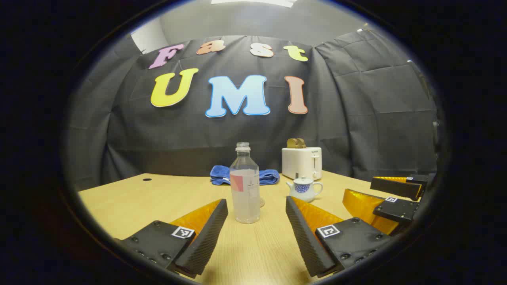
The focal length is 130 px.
Euclidean the bottle at (245,186)–the spot at pixel (265,74):
80 cm
depth to the bottle at (245,186):
24 cm
depth reading for the spot at pixel (265,74):
72 cm
real distance the spot at pixel (275,90) to the spot at pixel (261,93):
10 cm
